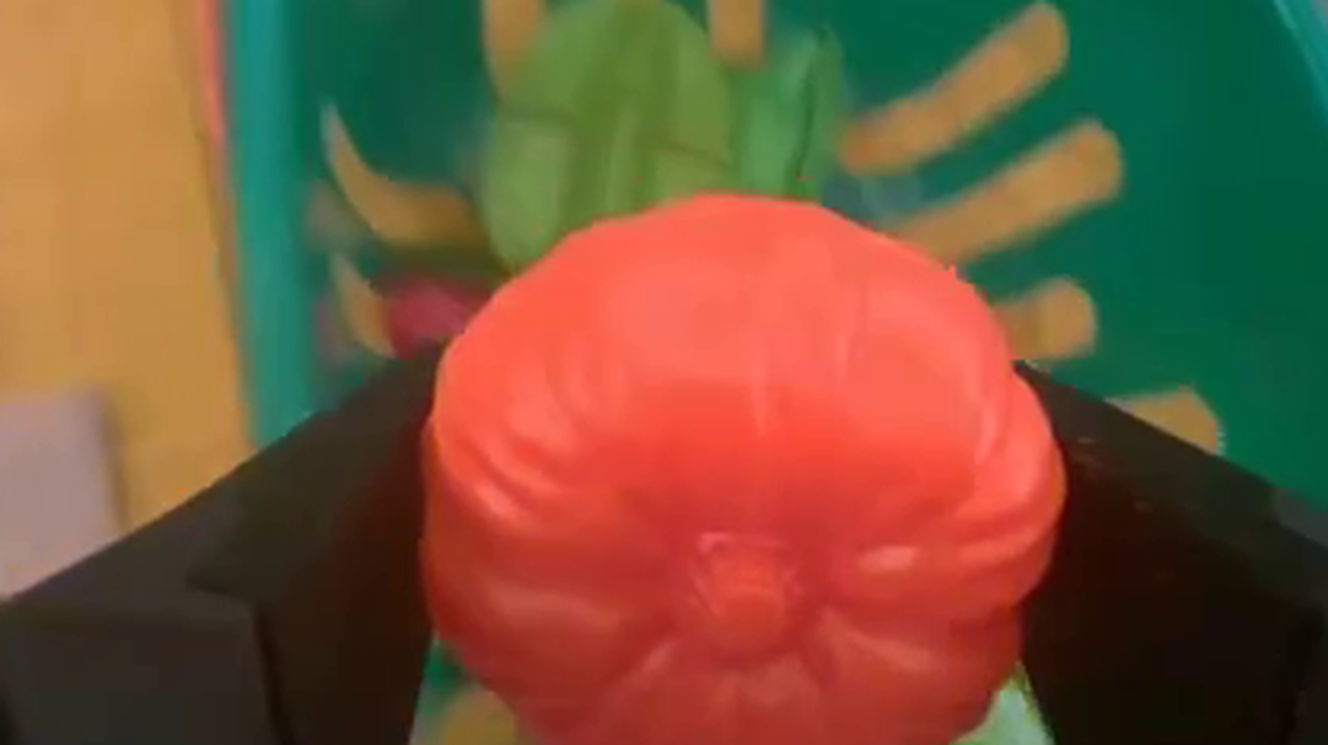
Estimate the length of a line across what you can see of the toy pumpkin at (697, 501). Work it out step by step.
Physical span ≈ 5.0 cm
Endpoints: (428, 501), (1058, 501)
Span in the image = 1058 - 428 = 630 px
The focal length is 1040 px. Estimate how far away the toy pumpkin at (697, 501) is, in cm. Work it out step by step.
Distance = focal length × physical span / span in the image = 1040 × 5.0 / 630 = 8.3 cm
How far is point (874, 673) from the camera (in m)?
0.08
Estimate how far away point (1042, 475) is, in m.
0.08
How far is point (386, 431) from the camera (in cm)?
8.4
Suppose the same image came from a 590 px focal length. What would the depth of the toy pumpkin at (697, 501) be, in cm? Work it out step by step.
Distance = focal length × physical span / span in the image = 590 × 5.0 / 630 = 4.7 cm
